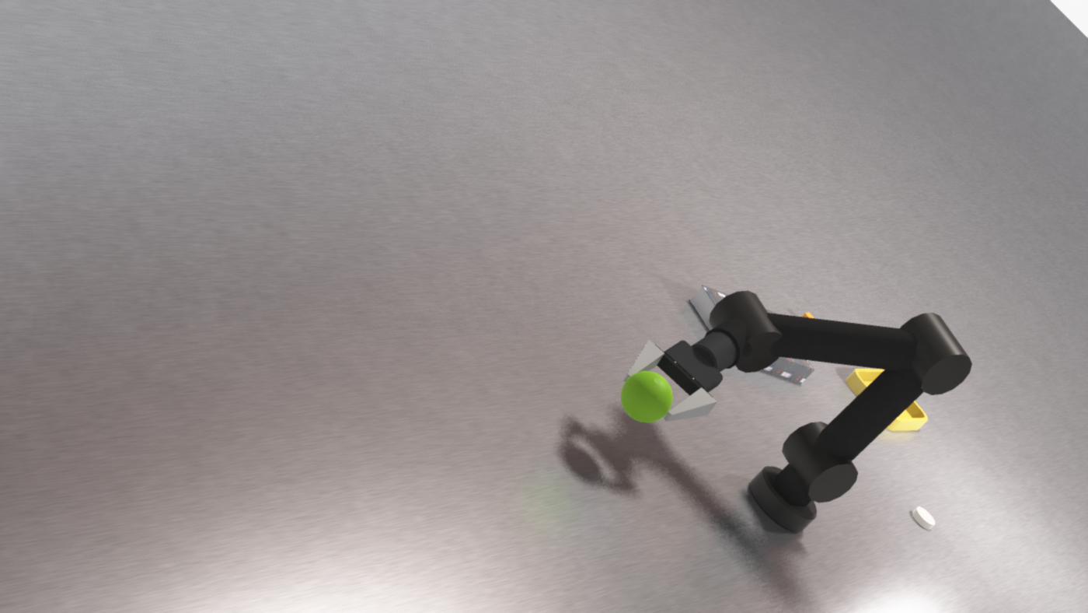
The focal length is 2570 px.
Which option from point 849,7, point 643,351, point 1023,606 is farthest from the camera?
point 849,7

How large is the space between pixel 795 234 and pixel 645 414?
4.692 ft

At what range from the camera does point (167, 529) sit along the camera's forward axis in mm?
2622

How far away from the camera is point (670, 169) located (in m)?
4.56

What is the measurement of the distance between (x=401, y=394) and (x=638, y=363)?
40.5 centimetres

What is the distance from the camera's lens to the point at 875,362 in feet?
11.83

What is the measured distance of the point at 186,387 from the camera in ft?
9.39

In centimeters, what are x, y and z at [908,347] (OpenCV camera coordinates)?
(50.9, 5.7, 359.6)

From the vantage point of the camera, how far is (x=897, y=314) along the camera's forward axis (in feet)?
15.82

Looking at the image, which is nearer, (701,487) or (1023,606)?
(701,487)

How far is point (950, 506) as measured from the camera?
423.6 centimetres

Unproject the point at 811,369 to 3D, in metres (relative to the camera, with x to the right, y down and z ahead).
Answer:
(0.435, 0.103, 4.175)

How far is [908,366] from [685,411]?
366mm

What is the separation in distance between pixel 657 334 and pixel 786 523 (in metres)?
0.40

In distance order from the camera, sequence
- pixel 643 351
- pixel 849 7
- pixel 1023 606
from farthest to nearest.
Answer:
pixel 849 7
pixel 1023 606
pixel 643 351

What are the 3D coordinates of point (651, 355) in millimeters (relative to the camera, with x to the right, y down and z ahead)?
(146, 67, 3485)

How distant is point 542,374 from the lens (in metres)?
3.53

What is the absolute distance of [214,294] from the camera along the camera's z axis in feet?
10.06

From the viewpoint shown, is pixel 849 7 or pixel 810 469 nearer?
pixel 810 469

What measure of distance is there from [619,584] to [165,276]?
27.09 inches

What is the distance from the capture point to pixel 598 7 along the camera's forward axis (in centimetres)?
500.7

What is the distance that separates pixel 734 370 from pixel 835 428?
0.40 m

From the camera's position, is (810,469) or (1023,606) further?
(1023,606)
